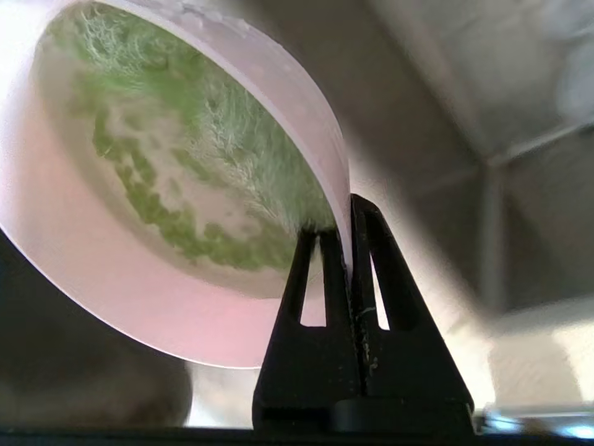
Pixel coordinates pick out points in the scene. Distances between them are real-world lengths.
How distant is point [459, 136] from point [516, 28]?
Around 11.2 cm

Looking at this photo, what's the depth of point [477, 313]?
Around 31.4 cm

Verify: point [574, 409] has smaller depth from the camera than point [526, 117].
Yes

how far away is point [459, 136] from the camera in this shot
Around 42.2 cm

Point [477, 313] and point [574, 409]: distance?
Around 11.3 cm

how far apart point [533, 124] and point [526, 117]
Around 1.1 cm

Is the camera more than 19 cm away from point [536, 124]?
Yes

